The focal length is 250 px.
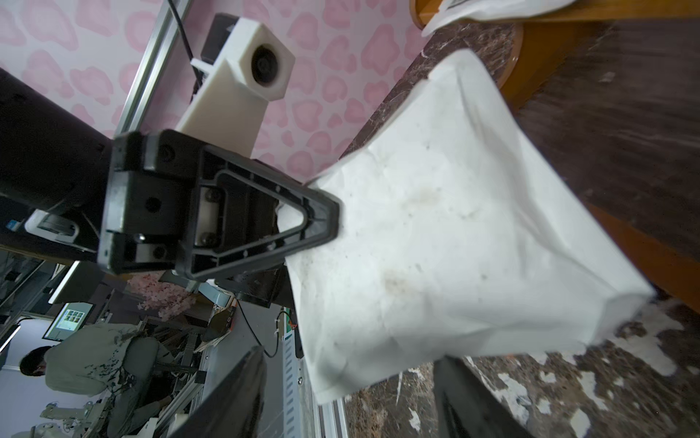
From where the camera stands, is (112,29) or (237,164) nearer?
(237,164)

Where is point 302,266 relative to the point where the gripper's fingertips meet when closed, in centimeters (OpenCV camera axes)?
(-2.1, -3.1, 1.7)

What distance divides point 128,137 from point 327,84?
0.53 meters

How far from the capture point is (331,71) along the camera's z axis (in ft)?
1.80

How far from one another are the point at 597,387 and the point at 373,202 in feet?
0.65

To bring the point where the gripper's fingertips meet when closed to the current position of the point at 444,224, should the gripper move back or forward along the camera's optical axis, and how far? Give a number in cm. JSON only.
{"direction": "back", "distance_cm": 2.0}

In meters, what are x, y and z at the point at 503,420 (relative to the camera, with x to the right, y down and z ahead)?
(0.039, 0.047, 0.061)

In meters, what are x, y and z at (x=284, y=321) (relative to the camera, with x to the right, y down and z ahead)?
(-0.123, 0.185, 0.482)

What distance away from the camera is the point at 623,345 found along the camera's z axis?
0.16 m

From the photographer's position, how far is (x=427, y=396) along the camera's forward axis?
0.772ft

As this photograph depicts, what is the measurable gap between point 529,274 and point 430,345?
37 mm

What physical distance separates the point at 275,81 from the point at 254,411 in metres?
0.15

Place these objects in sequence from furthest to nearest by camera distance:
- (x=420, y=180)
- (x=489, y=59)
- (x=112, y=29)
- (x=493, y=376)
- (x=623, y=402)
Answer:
(x=112, y=29) > (x=489, y=59) > (x=493, y=376) > (x=623, y=402) > (x=420, y=180)

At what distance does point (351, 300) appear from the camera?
93 mm

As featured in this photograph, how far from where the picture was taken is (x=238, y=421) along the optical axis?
0.244ft

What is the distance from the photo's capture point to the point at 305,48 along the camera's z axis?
1.694ft

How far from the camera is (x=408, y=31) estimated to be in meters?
0.53

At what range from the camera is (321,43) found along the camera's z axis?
20.37 inches

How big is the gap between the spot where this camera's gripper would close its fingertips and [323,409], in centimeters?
29.6

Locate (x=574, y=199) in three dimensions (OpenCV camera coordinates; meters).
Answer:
(0.059, -0.005, 0.063)

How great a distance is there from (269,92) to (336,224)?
0.09m

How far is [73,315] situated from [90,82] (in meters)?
3.16

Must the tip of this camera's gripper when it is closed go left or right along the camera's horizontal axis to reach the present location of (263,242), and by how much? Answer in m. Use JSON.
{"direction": "left", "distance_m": 0.039}

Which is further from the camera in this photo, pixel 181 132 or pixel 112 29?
pixel 112 29

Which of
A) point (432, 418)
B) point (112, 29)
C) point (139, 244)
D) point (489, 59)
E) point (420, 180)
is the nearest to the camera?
point (420, 180)

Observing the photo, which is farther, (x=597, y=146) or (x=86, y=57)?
(x=86, y=57)

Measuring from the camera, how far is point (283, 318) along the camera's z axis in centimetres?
48.8
